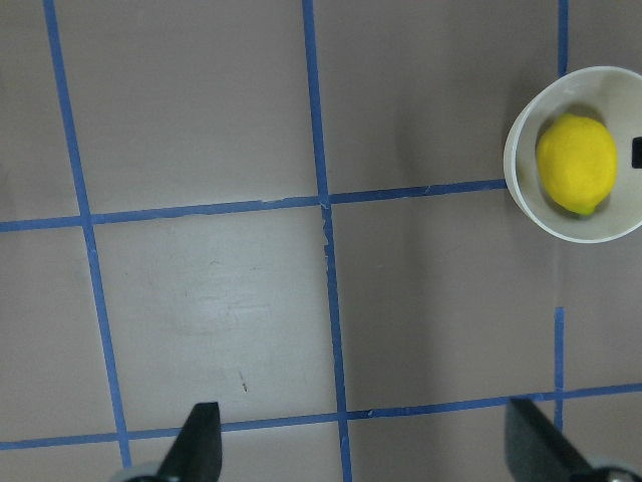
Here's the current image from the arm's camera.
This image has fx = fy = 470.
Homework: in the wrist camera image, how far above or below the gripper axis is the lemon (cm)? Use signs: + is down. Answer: -11.1
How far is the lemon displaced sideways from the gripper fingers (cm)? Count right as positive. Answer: 21.1
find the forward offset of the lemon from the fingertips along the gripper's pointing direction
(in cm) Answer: 27.0
